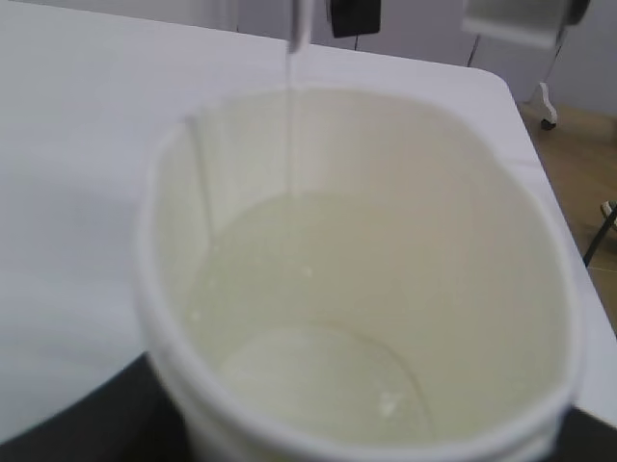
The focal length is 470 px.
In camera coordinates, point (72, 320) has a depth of 22cm.
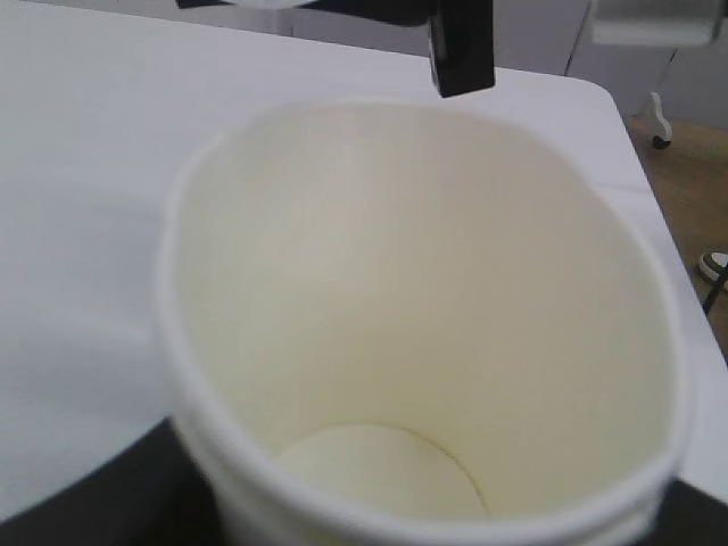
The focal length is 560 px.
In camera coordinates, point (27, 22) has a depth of 46cm.
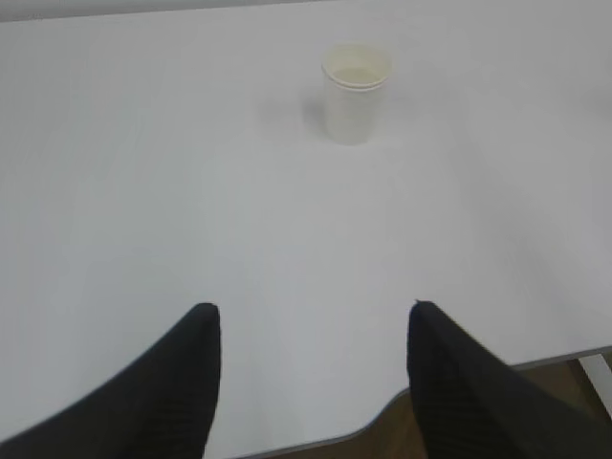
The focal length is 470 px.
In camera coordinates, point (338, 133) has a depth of 49cm.
